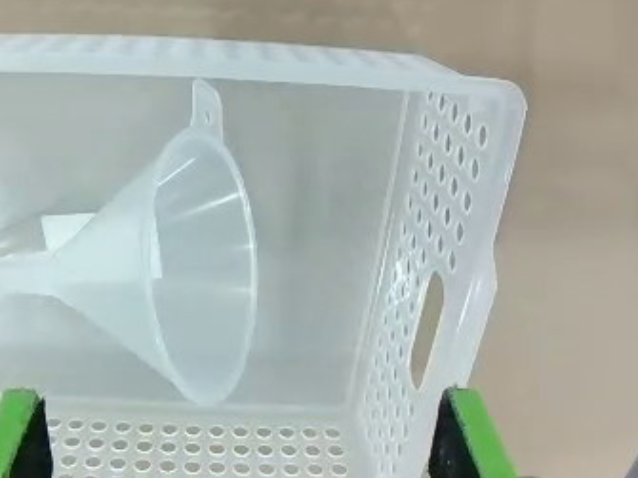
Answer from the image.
Prompt: What depth does the camera see the funnel at pixel (x=174, y=261) at, in inches?
Response: 11.9 in.

Prompt: What depth does the camera see the point at (x=214, y=416) at, in inches?
Response: 13.7 in.

Prompt: What depth does the camera see the point at (x=14, y=320) at, in inches?
Response: 12.0 in.

Prompt: What depth does the camera see the point at (x=478, y=136) at, in inches?
Response: 9.1 in.

